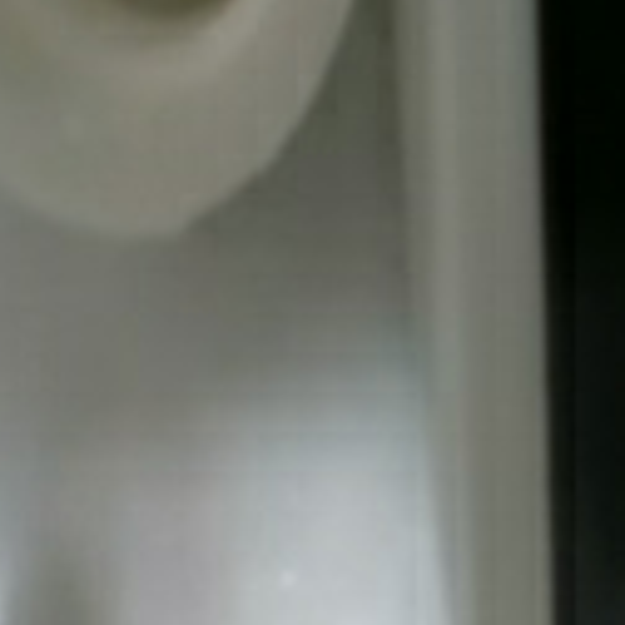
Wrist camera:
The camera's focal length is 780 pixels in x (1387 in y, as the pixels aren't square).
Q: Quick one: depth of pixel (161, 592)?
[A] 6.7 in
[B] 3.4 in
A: [B]
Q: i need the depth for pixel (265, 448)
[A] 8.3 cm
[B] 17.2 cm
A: [A]
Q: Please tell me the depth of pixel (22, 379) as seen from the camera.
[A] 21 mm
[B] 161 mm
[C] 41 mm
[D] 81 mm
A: [D]
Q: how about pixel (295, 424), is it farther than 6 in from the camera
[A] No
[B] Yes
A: [A]
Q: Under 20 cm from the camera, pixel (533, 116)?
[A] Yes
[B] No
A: [A]
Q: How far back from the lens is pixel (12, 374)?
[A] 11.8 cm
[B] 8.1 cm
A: [B]
